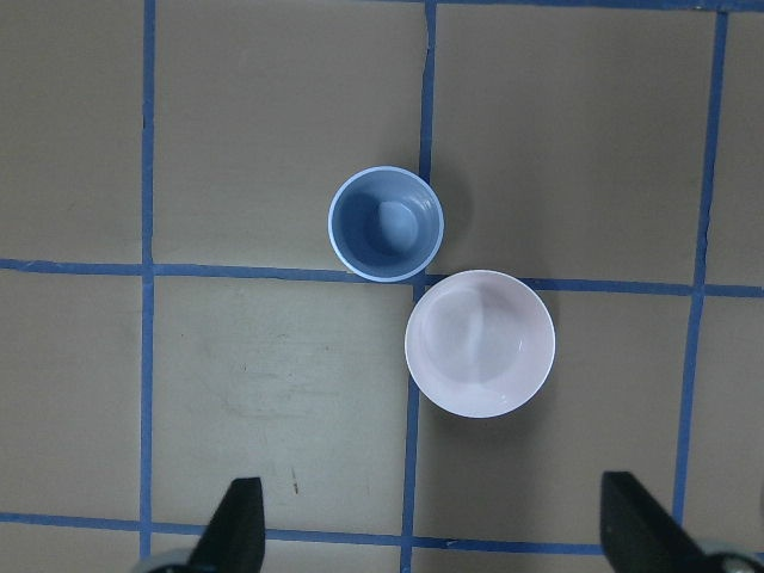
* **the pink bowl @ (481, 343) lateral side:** Right
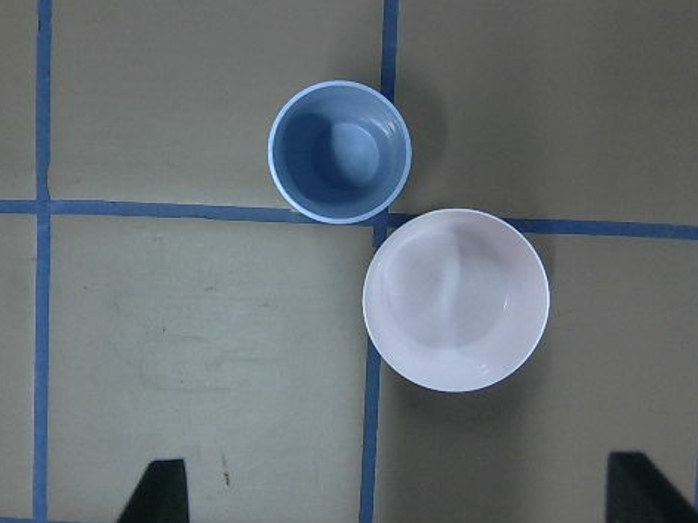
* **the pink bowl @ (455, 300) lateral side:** Right
